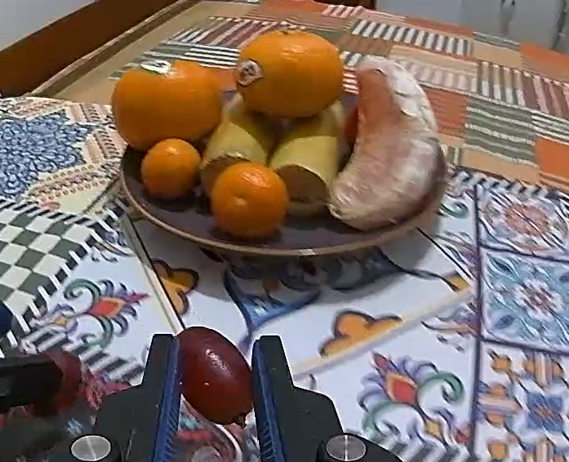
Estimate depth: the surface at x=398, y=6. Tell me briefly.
About 200.3 centimeters from the camera.

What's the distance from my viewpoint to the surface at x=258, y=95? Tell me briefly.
Estimated at 26.9 centimeters.

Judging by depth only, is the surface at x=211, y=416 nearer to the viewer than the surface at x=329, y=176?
Yes.

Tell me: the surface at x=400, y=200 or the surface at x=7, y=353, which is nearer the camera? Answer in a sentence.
That would be the surface at x=7, y=353.

